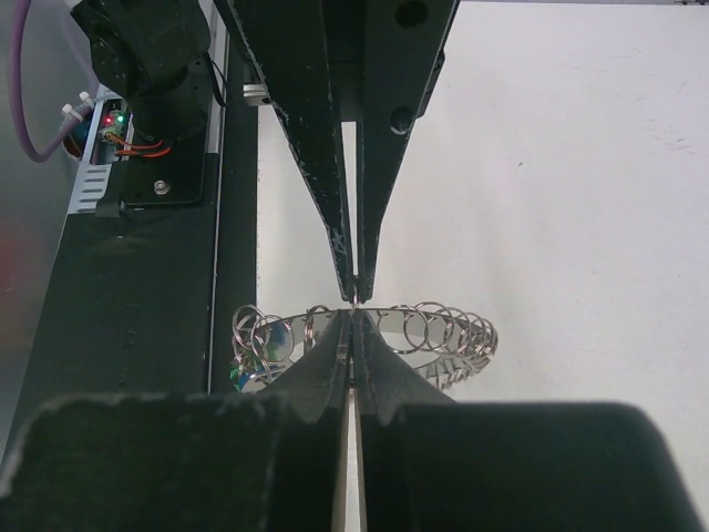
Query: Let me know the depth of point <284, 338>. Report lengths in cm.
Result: Looks like 21.0 cm.
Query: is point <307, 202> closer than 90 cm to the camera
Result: Yes
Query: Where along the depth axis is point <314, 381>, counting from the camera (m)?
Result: About 0.088 m.
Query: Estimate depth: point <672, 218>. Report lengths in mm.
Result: 429 mm from the camera.
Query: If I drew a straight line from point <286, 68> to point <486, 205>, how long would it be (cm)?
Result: They're about 33.7 cm apart.
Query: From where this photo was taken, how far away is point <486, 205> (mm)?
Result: 420 mm.
